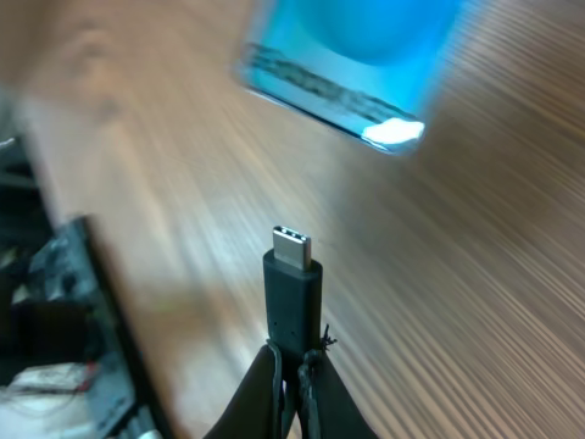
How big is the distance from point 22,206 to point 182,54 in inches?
74.15

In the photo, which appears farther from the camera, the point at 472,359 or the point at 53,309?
the point at 53,309

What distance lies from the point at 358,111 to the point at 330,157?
125mm

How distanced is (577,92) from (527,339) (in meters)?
0.126

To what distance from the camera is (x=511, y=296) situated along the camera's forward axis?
19.9cm

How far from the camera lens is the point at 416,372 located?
22.2cm

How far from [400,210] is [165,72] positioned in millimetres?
302

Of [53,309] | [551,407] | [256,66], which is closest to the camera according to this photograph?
[256,66]

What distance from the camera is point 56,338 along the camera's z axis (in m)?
0.334

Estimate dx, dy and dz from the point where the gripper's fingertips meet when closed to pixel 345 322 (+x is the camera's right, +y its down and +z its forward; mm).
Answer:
(33, 31, 157)

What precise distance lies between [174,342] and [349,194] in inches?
8.03

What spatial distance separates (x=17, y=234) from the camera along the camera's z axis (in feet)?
6.084

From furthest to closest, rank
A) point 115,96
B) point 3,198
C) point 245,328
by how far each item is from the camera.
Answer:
1. point 3,198
2. point 115,96
3. point 245,328

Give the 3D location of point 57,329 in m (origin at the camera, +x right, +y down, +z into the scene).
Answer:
(-0.202, 0.095, 0.339)

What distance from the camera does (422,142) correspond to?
23.8 centimetres

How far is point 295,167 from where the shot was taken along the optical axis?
29.3cm

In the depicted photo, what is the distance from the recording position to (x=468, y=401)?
0.669 feet

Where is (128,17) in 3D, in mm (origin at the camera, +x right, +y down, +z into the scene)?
(-199, -245, 477)

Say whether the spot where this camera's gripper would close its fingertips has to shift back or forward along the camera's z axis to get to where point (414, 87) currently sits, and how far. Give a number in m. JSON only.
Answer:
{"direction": "forward", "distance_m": 0.050}

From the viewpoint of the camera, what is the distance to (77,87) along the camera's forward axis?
1.753 feet

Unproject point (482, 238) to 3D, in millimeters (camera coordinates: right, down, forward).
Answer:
(102, 10, 211)

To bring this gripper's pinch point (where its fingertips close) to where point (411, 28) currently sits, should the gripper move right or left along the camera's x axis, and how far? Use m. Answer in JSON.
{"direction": "right", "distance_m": 0.043}

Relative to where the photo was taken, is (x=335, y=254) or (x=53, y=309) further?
(x=53, y=309)

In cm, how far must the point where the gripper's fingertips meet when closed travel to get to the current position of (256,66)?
11.1

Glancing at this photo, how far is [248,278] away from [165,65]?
0.838ft

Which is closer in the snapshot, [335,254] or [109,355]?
[335,254]

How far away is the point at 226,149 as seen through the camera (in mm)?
340
